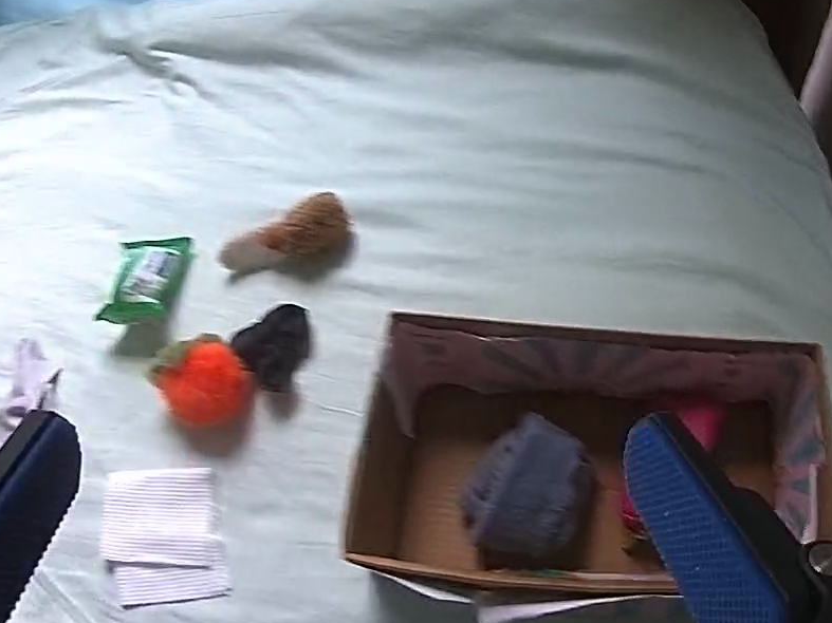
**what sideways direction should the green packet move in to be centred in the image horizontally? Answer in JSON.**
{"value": "right"}

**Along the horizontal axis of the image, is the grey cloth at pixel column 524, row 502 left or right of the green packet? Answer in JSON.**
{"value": "right"}

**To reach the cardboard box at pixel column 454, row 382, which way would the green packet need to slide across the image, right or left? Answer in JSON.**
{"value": "right"}

